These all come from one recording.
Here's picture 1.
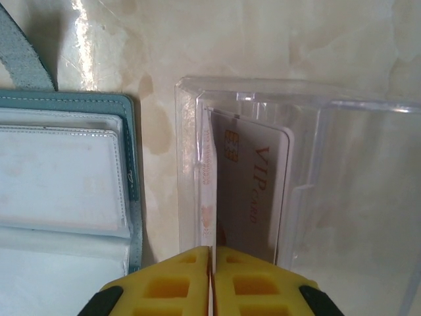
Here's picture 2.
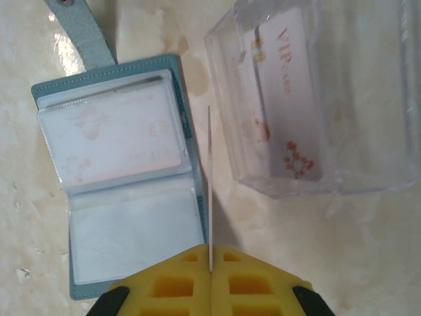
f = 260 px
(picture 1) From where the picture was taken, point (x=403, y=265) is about 14.3 centimeters away.
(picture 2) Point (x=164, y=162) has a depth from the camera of 17.8 centimeters.
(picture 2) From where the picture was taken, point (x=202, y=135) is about 18.4 centimeters away.
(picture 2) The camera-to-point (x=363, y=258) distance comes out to 19.7 centimeters.
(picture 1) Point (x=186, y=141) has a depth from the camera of 13.2 centimeters.
